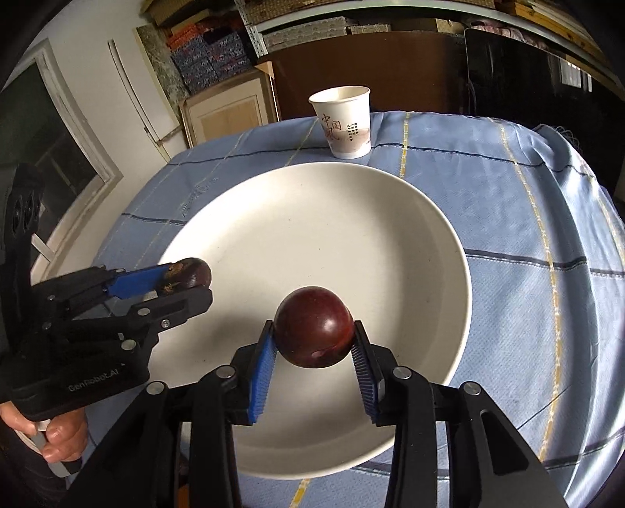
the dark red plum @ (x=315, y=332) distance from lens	98 millimetres
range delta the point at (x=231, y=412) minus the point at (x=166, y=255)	-146 millimetres
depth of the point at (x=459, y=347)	101 millimetres
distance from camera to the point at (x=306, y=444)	106 millimetres
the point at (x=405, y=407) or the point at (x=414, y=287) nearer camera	The point at (x=405, y=407)
